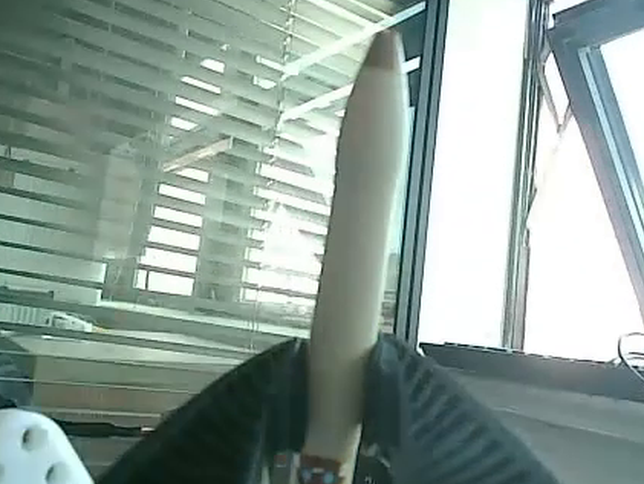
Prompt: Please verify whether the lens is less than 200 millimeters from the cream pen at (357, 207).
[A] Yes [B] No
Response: [A] Yes

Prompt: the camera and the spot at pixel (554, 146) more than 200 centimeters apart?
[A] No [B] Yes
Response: [A] No

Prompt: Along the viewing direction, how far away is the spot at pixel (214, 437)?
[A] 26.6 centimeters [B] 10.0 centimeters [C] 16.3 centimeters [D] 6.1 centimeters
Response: [B] 10.0 centimeters

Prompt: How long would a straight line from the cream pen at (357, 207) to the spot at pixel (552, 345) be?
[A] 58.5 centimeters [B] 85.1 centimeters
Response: [B] 85.1 centimeters

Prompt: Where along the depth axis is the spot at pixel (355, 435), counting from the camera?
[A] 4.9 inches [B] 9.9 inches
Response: [A] 4.9 inches

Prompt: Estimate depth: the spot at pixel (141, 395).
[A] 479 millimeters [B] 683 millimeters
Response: [B] 683 millimeters

